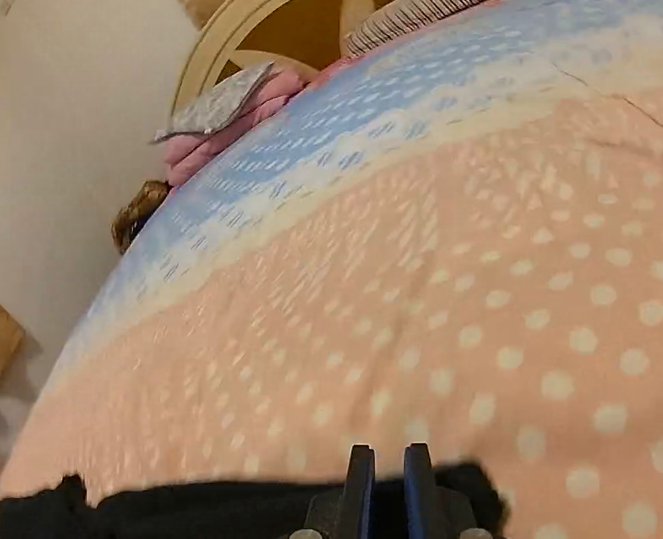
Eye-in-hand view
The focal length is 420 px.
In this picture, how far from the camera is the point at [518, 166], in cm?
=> 21.1
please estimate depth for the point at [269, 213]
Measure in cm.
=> 44.5
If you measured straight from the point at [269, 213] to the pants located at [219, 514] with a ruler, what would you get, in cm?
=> 33.8
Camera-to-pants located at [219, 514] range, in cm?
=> 14.5
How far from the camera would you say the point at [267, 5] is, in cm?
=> 148.6
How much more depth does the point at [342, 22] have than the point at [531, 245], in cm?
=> 134.0
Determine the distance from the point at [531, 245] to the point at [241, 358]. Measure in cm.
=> 16.5
